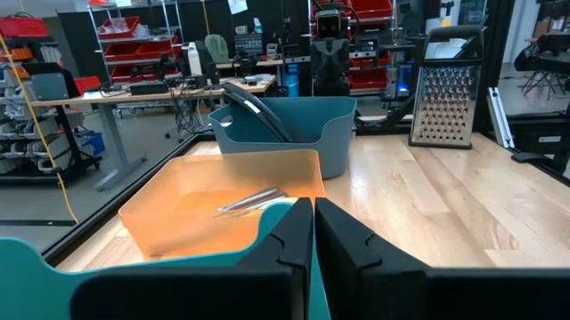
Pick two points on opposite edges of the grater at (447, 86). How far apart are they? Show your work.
Actual span ≈ 12.1 cm
Edge pixels: (418, 82), (477, 90)
Apparent span = √((477 - 418)² + (90 - 82)²) = 60 px
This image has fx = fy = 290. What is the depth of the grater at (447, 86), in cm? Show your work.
Distance = focal length · actual span / apparent span = 290 · 12.1 / 60 = 58.5 cm
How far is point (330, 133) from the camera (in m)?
0.50
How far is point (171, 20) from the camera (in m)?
4.64
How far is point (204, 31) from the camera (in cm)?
470.8
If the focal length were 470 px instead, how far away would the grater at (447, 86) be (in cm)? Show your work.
Distance = focal length · actual span / apparent span = 470 · 12.1 / 60 = 94.8 cm
